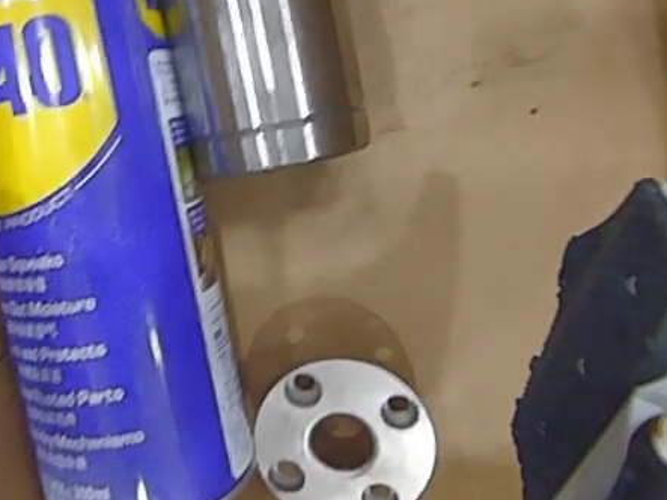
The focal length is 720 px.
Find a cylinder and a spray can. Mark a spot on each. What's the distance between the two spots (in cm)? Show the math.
Cylinder: at (271, 94), depth ≈ 18.3 cm
Spray can: at (104, 259), depth ≈ 18.5 cm
Difference across the image ≈ 6.0 cm
Depth difference = 18.5 − 18.3 = 0.2 cm
Distance = √(difference across the image² + depth difference²) = √(6.0² + 0.2²) = 6.0 cm
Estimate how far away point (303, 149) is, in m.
0.184
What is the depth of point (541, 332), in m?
0.230
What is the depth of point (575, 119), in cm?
21.9
